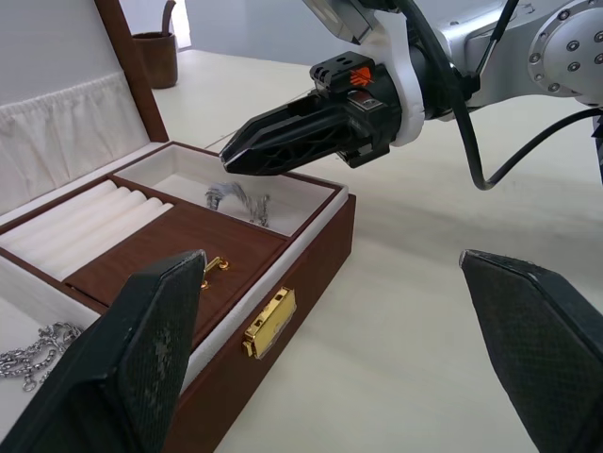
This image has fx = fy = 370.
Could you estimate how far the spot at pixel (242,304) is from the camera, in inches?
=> 6.6 in
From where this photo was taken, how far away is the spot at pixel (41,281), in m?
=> 0.181 m
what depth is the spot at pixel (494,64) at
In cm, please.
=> 21.6 cm
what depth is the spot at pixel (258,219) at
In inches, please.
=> 11.3 in
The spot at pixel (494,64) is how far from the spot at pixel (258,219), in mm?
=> 186 mm
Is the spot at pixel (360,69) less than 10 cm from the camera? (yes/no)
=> No
